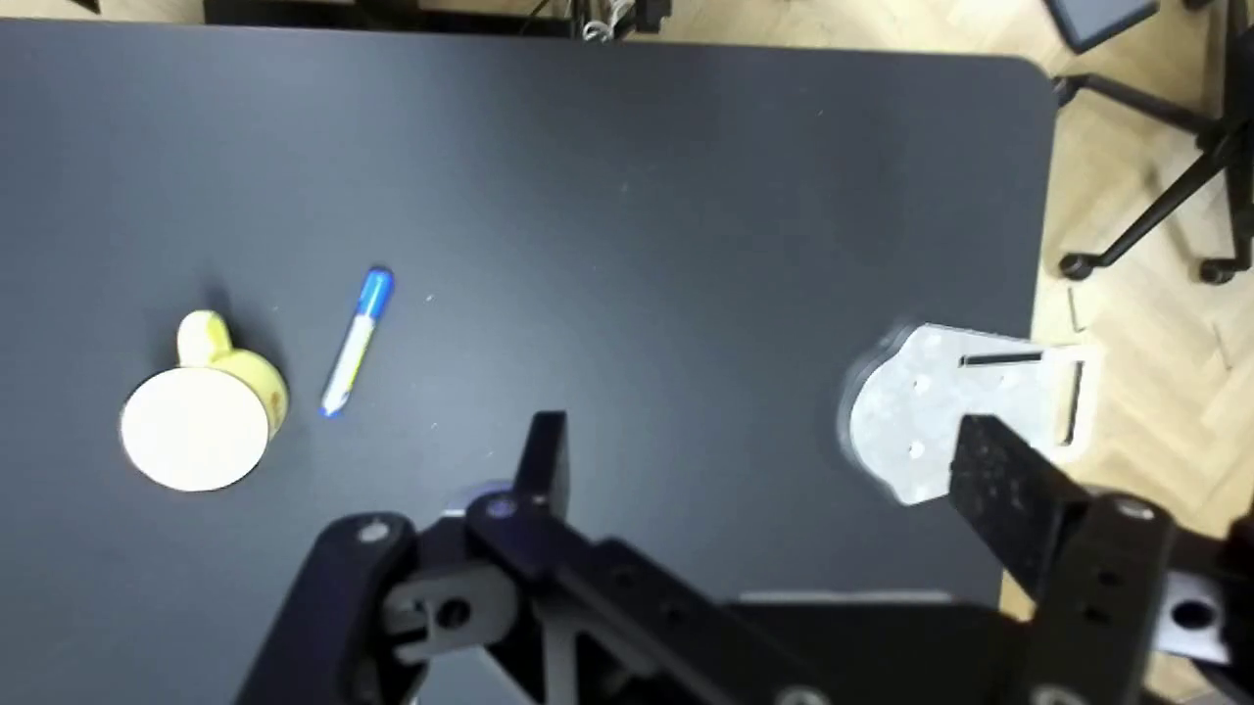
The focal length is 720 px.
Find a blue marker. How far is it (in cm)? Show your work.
Position in the image: (376, 290)
Endpoints: (330, 416), (383, 269)
Span in the image = sqrt((383 - 330)**2 + (416 - 269)**2) = 156 px
True span ~ 13.0 cm
Distance = focal length * true span / span in the image = 720 * 13.0 / 156 = 60.0 cm
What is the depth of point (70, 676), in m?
0.611
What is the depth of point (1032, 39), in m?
1.555
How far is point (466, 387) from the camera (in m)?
0.631
